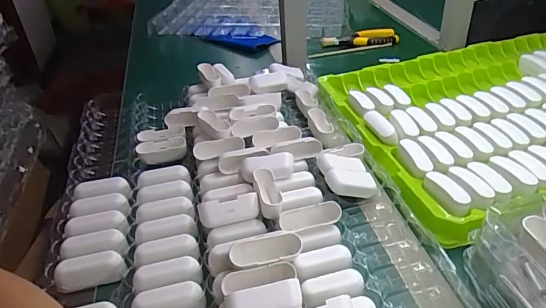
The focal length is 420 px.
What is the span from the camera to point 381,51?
2.927ft

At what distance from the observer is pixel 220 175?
528 mm

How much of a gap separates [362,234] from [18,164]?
94.3 centimetres

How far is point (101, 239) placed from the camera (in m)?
0.462

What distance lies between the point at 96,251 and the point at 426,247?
337 millimetres

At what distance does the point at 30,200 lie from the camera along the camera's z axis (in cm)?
112.5

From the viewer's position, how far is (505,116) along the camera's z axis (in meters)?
0.589

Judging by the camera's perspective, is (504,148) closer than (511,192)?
No

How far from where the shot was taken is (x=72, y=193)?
527mm

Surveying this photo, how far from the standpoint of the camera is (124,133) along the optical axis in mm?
657

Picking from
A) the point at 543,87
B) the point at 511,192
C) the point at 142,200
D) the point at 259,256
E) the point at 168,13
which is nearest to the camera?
the point at 259,256

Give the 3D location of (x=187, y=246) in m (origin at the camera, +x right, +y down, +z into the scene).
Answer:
(-0.088, 0.096, 0.446)

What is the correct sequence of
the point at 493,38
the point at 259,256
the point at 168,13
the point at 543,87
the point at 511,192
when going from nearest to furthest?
the point at 259,256
the point at 511,192
the point at 543,87
the point at 493,38
the point at 168,13

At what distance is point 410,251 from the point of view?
17.50 inches

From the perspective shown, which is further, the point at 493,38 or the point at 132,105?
the point at 493,38

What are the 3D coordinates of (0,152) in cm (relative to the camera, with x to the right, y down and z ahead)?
(-64.4, -0.6, 104.5)

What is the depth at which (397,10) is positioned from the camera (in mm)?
1062

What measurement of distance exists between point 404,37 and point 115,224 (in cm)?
72.1

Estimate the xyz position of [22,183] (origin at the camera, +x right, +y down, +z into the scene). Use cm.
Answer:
(-59.7, 6.9, 105.2)

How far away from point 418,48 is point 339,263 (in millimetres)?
616

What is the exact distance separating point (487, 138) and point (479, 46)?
31.1 cm

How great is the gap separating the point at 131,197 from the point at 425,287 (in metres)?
0.349

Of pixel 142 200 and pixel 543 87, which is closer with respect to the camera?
pixel 142 200
